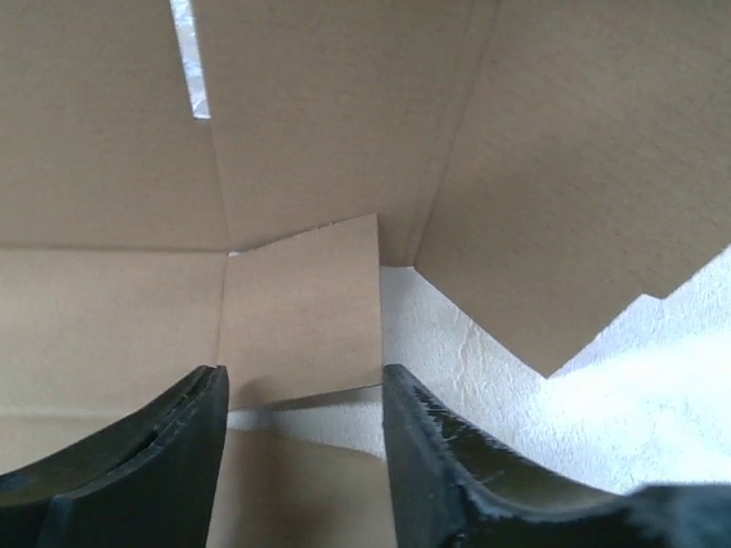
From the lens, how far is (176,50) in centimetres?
11.5

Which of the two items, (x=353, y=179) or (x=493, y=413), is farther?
(x=493, y=413)

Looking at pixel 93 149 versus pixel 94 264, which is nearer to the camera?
pixel 93 149

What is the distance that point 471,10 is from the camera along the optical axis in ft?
0.358

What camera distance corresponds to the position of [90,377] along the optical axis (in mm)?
165

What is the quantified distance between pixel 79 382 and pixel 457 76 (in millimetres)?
139

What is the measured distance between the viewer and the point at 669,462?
173mm

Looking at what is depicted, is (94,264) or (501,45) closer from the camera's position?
(501,45)

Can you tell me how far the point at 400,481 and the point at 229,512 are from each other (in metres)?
0.066

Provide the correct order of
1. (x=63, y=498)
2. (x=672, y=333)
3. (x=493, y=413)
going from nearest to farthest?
(x=63, y=498)
(x=493, y=413)
(x=672, y=333)

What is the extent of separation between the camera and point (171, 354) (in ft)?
0.560

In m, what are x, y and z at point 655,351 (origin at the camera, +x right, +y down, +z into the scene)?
(0.098, 0.026, 0.191)

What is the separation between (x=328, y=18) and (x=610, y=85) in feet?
0.180

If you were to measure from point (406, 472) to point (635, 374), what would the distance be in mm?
116

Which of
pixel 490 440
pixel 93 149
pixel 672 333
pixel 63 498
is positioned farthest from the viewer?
pixel 672 333

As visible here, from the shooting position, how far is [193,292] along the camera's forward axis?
179 millimetres

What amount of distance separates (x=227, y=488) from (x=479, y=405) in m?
0.081

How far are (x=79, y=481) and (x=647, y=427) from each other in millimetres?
167

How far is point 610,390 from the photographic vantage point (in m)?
0.183

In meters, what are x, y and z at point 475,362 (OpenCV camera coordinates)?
(0.036, 0.029, 0.183)

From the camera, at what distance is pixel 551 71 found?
110 millimetres

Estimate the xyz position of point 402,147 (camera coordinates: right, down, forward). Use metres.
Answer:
(0.009, -0.032, 0.142)

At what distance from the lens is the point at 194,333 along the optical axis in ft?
0.571
